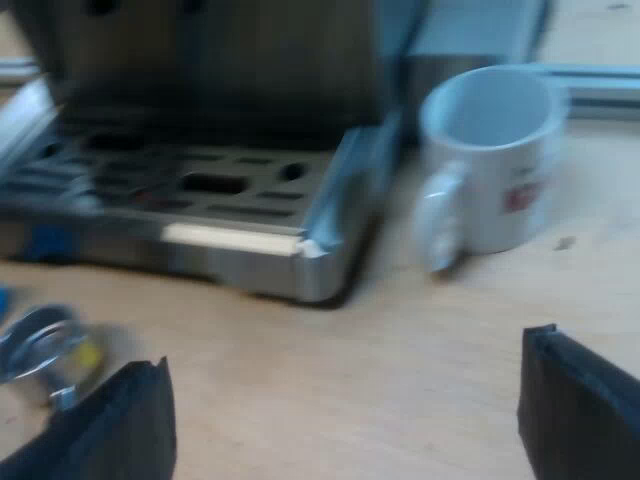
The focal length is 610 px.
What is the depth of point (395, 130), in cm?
47.2
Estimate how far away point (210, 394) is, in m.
0.392
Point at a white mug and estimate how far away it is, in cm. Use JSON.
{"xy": [492, 124], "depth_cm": 42.2}
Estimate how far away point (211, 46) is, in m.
0.450
